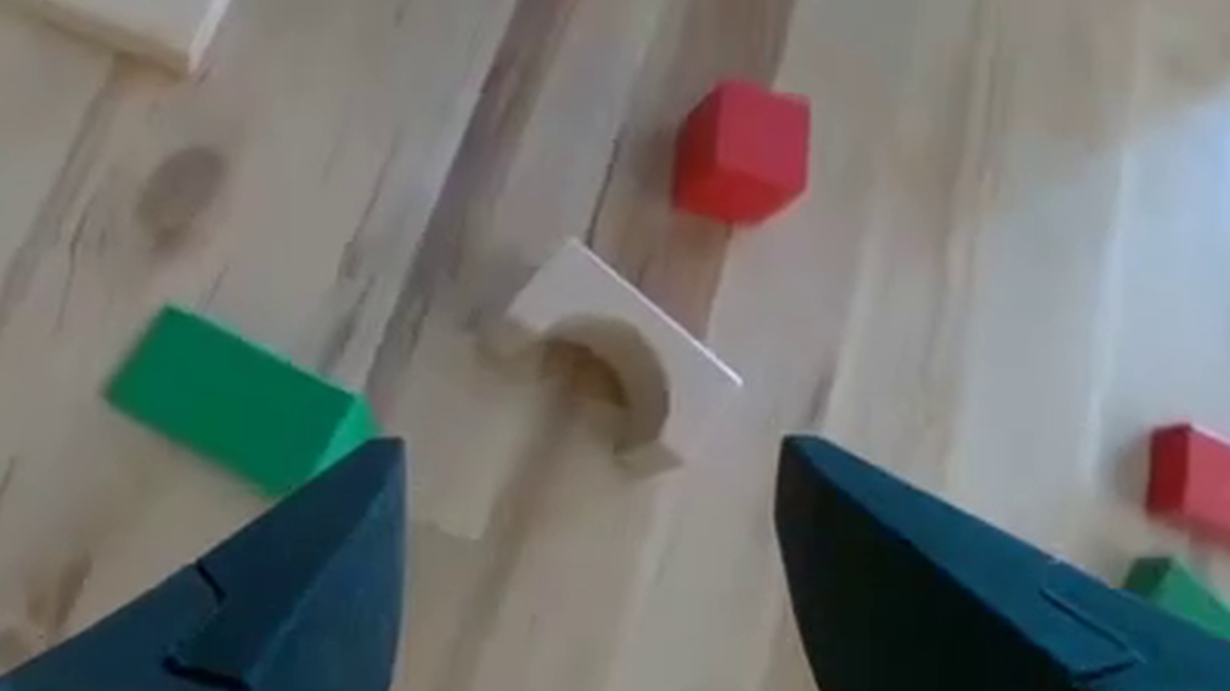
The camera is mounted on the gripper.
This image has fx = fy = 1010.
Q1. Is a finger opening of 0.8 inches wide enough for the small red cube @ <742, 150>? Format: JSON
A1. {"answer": false}

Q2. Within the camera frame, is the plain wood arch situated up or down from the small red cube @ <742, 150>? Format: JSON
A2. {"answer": "down"}

